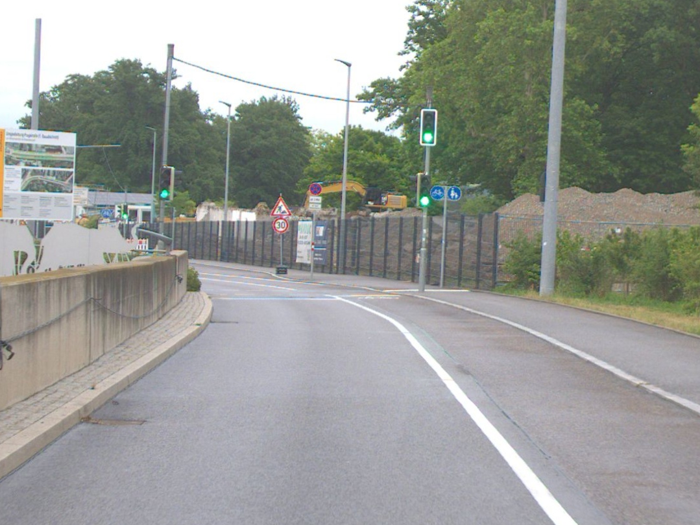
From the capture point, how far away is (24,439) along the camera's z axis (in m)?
14.8

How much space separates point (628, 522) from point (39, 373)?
7.33m

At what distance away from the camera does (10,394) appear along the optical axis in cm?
1658

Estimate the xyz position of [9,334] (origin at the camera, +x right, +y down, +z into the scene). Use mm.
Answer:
(-2516, 529, 16445)

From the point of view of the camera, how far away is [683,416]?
60.7ft

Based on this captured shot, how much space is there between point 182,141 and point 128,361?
36.1m

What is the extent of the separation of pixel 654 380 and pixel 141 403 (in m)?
5.89

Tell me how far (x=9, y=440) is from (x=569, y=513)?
415 cm

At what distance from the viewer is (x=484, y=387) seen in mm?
21752

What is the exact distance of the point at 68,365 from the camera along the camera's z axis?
64.8 feet

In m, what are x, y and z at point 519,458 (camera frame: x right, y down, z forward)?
(1.16, 1.33, 15.18)

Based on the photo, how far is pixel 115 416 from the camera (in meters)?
18.1

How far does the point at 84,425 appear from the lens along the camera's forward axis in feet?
55.6

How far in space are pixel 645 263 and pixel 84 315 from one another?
101 ft

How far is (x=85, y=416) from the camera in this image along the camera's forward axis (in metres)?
17.1

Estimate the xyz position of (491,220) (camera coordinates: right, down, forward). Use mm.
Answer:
(3973, -1155, 62392)

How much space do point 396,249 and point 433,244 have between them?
6.59m

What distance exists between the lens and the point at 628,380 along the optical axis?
22.9m
